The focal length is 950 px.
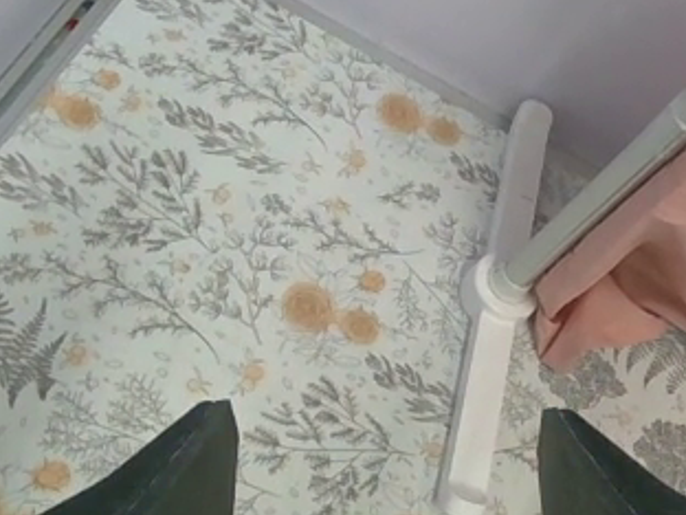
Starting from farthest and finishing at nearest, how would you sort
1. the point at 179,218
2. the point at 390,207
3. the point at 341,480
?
the point at 390,207
the point at 179,218
the point at 341,480

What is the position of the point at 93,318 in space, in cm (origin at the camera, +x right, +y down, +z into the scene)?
(-16.6, 4.1, 64.7)

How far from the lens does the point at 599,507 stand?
0.337 feet

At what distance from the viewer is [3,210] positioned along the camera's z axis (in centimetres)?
66.6

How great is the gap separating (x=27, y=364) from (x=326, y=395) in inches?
7.82

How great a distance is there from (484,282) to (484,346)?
50 mm

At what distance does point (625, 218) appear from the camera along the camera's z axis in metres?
0.574

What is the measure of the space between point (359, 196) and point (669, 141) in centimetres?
28.0

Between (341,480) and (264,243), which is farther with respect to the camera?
(264,243)

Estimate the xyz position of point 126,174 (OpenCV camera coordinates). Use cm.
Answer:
(-15.6, -5.9, 70.4)

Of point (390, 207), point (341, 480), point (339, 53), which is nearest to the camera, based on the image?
point (341, 480)

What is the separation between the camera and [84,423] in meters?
0.612

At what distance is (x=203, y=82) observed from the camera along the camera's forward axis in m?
0.760

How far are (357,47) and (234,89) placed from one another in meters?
0.123

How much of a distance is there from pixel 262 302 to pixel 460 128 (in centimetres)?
24.7

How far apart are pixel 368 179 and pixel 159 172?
163 mm

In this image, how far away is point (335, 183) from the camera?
2.458 feet

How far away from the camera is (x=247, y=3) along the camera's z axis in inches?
31.90

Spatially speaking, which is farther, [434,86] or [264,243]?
[434,86]

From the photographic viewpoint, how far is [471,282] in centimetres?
71.8

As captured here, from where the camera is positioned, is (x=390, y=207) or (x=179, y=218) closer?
(x=179, y=218)

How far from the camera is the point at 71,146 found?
2.303ft

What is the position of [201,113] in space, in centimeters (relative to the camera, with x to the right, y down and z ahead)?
(-10.8, -11.0, 74.6)
